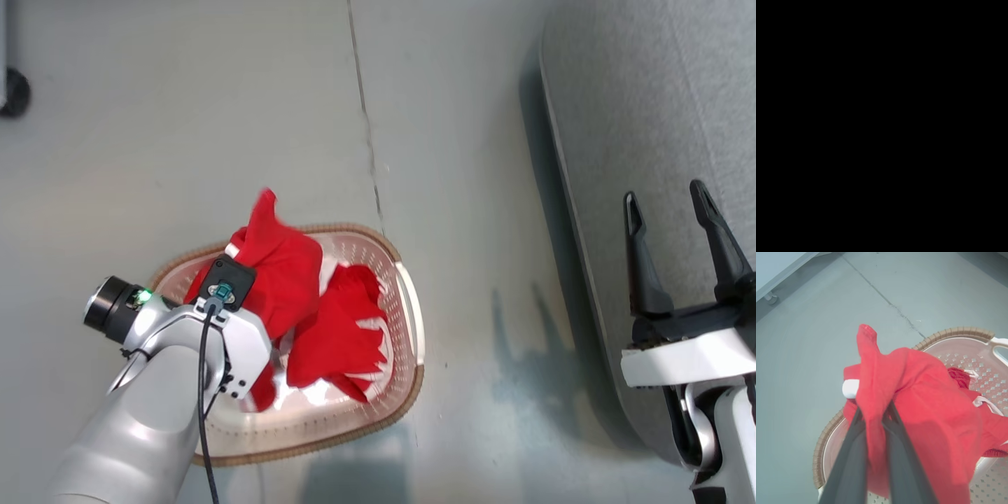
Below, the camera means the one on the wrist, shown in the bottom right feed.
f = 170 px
- How much is the distance from the spot at 891,320 to the spot at 878,304 in cm?
- Best guess: 6.5 cm.
- How much is the distance from the spot at 882,379 to the spot at 896,261 in cm?
- Best guess: 52.3 cm.
- How much is the distance from the spot at 960,334 to the spot at 795,268 in cm?
- Best guess: 48.4 cm.
- Estimate the camera's range to the spot at 795,268. (Unit: cm)
- It's roughly 45.7 cm from the lens.
- Work out which of the spot at 819,464 and the spot at 896,261 is closer to the camera.
- The spot at 819,464 is closer.
- Which is the more faraway one, the spot at 882,379 or the spot at 960,334?
- Looks like the spot at 960,334.
- distance from camera to the spot at 891,320 in cm?
- Estimated at 43.4 cm.
